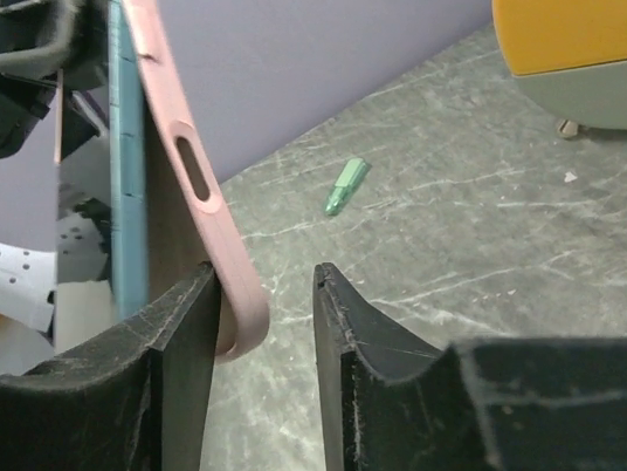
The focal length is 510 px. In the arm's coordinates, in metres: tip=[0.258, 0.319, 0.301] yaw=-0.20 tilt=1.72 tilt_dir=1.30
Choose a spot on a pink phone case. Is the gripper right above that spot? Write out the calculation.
Pink phone case: at (204, 219)
Going straight down, the gripper lands at: (268, 272)
Offset right in the picture ≈ -0.004 m
Offset up in the picture ≈ -0.002 m
Picture right, in the arm's axes = (cos(yaw), sin(yaw)) = (cos(-0.20), sin(-0.20)) = (0.980, -0.199)
Picture up, in the arm's axes = (-sin(yaw), cos(yaw)) = (0.199, 0.980)
Move = offset right × picture right + offset up × picture up = -0.004 × (0.980, -0.199) + (-0.002) × (0.199, 0.980) = (-0.004, -0.001) m
Target = tip + move = (0.258, 0.319) + (-0.004, -0.001) = (0.254, 0.318) m
Length of the move = √((-0.004)² + (-0.001)²) = 0.004 m
Lined up (within 0.02 m)? 0.004 < 0.02, so yes
